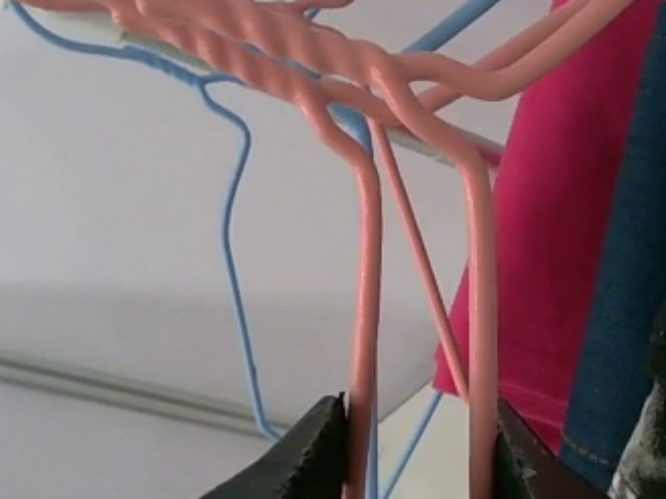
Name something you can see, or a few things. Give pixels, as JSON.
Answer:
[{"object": "pink hanger", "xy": [291, 35]}]

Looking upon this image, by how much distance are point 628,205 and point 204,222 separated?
21.60 inches

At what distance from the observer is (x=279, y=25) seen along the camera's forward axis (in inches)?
5.20

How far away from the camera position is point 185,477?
101.9 cm

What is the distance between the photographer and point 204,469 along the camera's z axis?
103.6 cm

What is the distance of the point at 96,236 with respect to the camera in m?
0.802

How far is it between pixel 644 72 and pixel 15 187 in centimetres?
62.3

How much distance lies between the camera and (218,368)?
38.90 inches

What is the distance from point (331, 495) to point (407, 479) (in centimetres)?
84.4

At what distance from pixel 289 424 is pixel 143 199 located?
0.458m

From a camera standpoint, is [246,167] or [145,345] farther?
[145,345]

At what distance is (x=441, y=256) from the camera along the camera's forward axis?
0.788m

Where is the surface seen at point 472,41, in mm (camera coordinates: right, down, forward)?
(103, -153, 588)

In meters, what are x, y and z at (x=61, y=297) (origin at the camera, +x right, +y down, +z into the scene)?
(-0.288, 0.053, 0.890)

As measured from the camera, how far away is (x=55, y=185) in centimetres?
74.8

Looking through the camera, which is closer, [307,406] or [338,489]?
[338,489]

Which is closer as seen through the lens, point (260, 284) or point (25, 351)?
point (260, 284)

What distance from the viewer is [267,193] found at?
2.410 feet
